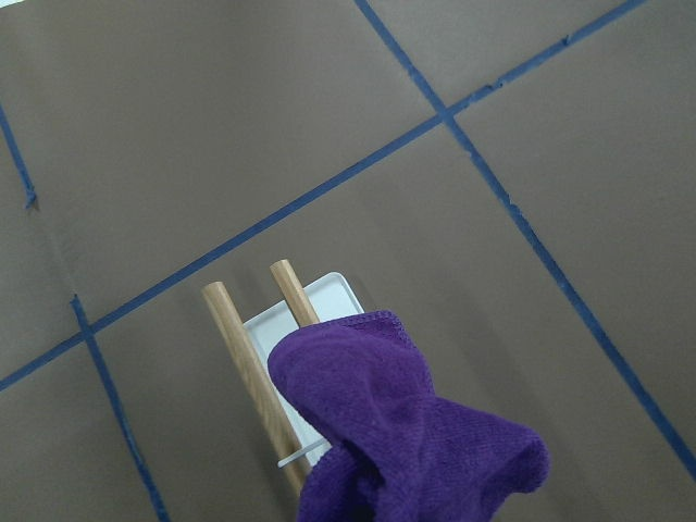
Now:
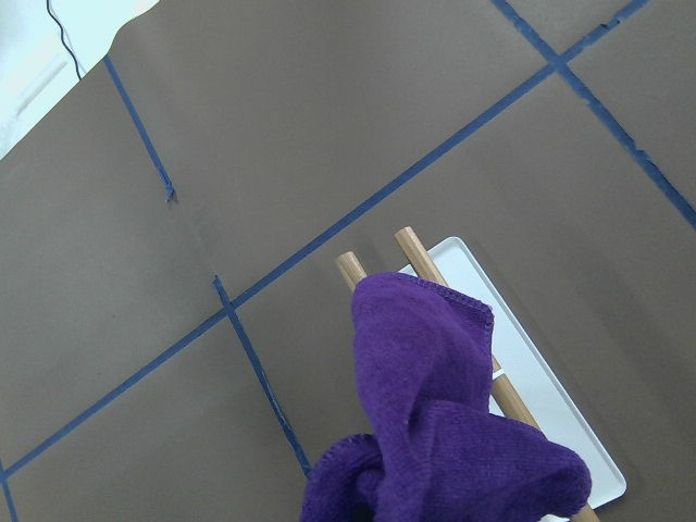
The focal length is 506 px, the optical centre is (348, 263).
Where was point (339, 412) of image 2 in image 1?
[202, 453]
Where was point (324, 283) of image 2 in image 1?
[197, 311]
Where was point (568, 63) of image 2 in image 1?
[454, 116]
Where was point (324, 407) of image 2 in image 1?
[185, 446]
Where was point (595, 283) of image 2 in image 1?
[465, 328]
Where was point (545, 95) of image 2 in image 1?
[431, 143]
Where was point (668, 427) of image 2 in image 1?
hidden
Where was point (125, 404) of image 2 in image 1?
out of view
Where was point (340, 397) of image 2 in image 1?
[204, 436]
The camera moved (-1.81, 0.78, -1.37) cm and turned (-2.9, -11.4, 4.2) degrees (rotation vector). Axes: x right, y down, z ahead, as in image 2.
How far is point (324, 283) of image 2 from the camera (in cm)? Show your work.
Same point in image 1: (197, 311)
Lens distortion: small
With the camera's turn undone = (197, 311) rotated by (2.9, 11.4, -4.2) degrees = (305, 291)
Parallax in x = 305 - 324 = -19 px
Pixels from centre = 305 - 348 = -43 px
Depth = (focal length * move right - pixels from centre * move ahead) / parallax = (506 * (-1.81) - (-43) * (-1.37)) / (-19) = (-915.86 - 58.91) / (-19) = -974.77 / (-19) = 51.3 cm
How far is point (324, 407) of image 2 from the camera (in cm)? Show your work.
Same point in image 1: (185, 446)
Lens distortion: small
With the camera's turn undone = (185, 446) rotated by (2.9, 11.4, -4.2) degrees = (304, 418)
Parallax in x = 304 - 324 = -20 px
Pixels from centre = 304 - 348 = -44 px
Depth = (focal length * move right - pixels from centre * move ahead) / parallax = (506 * (-1.81) - (-44) * (-1.37)) / (-20) = (-915.86 - 60.28) / (-20) = -976.14 / (-20) = 48.8 cm
